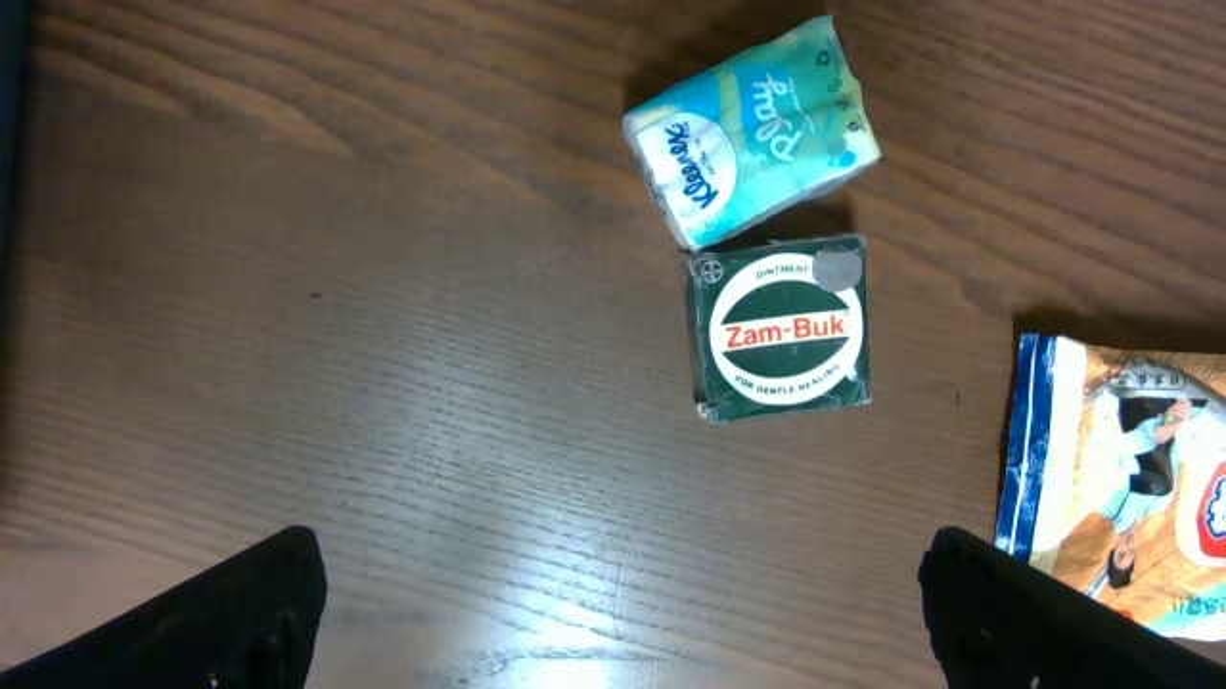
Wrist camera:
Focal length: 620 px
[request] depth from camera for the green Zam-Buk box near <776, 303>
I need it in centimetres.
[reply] 22.2
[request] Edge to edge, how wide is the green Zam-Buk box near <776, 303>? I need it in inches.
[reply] 2.5
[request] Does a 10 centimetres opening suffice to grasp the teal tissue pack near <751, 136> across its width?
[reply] Yes
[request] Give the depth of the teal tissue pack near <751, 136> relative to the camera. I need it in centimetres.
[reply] 20.2
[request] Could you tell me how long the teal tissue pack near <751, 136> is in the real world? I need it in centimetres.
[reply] 7.6
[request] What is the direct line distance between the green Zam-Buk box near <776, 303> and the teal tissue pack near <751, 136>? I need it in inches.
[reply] 2.3
